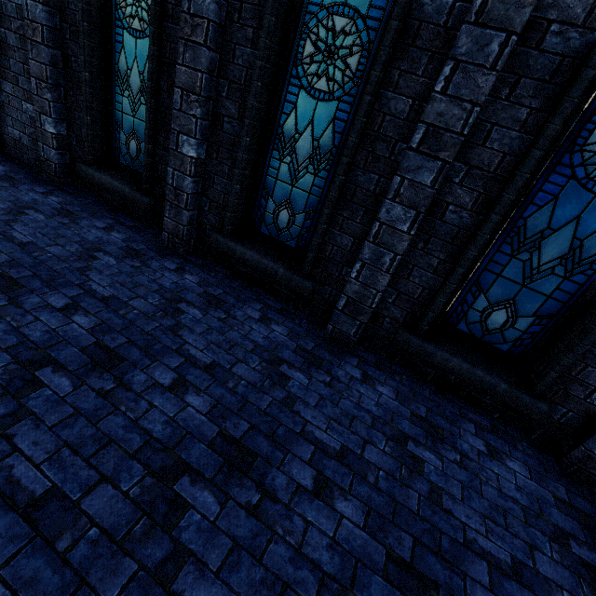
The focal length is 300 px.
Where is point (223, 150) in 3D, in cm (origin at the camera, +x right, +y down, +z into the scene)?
(-102, -201, 406)

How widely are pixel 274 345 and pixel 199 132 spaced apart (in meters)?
2.92

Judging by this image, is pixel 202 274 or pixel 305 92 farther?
pixel 202 274

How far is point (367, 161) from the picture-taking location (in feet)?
11.0

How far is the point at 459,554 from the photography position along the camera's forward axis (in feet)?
7.36

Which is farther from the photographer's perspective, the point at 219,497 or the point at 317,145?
the point at 317,145

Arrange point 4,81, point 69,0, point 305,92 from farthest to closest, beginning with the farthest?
point 4,81
point 69,0
point 305,92

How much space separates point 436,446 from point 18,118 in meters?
8.36

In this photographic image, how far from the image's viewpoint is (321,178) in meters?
3.86

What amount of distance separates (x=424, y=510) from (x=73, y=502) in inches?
99.8

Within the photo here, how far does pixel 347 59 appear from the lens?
129 inches

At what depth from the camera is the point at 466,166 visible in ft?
9.75

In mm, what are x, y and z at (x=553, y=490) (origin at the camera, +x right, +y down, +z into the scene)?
(2610, 1964, 3043)

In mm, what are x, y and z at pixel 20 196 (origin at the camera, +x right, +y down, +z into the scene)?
(-4383, -1599, 4715)

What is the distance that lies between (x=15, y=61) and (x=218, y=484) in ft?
23.6

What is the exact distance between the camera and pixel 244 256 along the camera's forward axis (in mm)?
4305

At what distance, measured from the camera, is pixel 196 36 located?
11.2 ft

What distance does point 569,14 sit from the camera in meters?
2.35

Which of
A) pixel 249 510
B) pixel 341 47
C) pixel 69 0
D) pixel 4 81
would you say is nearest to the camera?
pixel 249 510

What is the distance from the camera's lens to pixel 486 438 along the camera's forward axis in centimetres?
338

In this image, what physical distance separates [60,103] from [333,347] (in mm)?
5950

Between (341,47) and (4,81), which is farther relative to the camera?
(4,81)

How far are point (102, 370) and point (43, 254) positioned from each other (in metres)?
2.15
